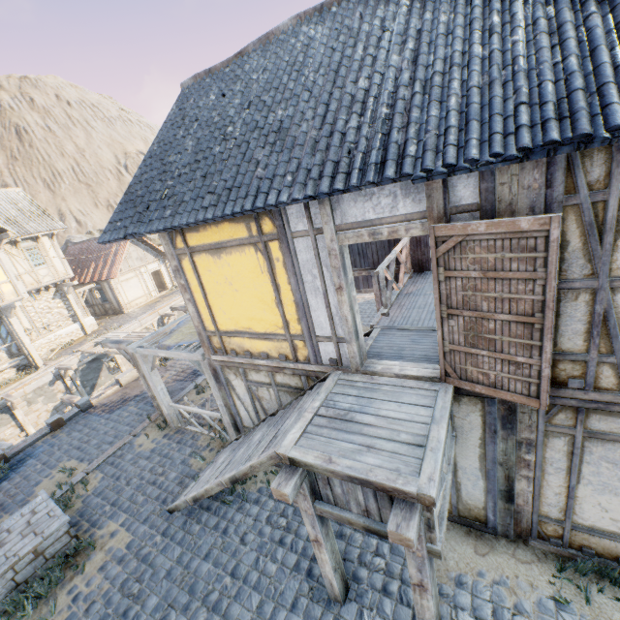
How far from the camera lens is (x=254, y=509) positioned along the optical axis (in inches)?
261

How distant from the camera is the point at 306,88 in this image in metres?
4.64

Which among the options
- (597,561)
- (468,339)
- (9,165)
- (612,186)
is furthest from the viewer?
(9,165)

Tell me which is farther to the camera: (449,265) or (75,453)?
(75,453)

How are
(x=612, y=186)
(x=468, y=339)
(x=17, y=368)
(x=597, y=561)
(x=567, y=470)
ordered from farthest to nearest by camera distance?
(x=17, y=368), (x=597, y=561), (x=567, y=470), (x=468, y=339), (x=612, y=186)

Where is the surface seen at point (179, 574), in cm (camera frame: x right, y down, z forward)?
(-241, 489, 573)

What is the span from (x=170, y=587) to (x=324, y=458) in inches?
182

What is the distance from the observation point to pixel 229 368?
6777mm

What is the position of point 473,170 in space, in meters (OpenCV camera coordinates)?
(1.48, -1.27, 2.81)

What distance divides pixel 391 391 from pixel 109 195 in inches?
3148

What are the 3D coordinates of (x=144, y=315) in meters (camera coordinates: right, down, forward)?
(-12.02, 0.39, 22.56)

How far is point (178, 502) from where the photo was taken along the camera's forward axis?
639 cm

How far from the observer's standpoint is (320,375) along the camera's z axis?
18.1 ft

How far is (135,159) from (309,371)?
3504 inches

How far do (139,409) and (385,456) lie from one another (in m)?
10.7

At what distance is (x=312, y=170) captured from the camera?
370cm

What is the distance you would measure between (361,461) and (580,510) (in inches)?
138

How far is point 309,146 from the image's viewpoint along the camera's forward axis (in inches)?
156

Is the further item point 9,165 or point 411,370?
point 9,165

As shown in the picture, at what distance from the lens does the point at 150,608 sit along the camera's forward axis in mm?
5320

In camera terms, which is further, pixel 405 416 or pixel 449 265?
pixel 405 416

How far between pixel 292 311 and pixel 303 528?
427cm

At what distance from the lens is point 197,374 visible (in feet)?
41.9
